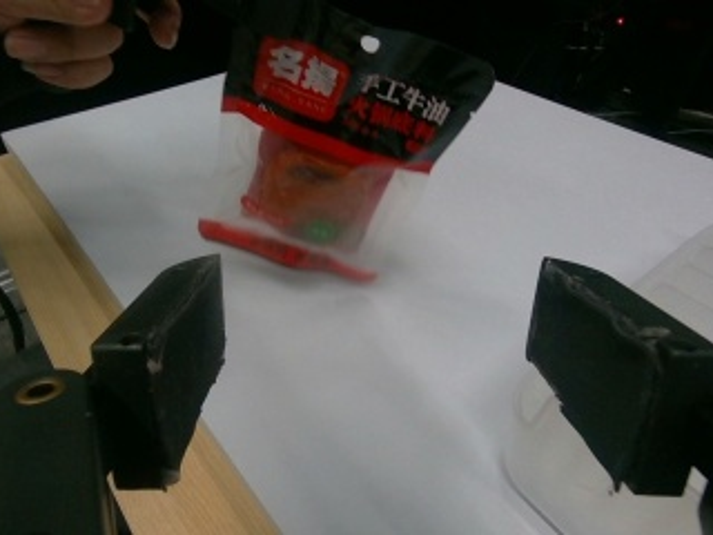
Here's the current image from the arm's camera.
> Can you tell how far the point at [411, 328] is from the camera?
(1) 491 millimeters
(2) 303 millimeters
2
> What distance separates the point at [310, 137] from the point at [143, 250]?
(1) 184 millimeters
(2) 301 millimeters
1
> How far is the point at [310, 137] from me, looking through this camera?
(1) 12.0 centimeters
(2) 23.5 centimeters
2
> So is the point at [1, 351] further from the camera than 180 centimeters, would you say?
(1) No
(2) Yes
1
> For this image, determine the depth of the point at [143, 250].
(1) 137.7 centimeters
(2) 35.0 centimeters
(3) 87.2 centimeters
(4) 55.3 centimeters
2
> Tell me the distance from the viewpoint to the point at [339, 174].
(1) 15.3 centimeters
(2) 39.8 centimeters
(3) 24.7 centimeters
3
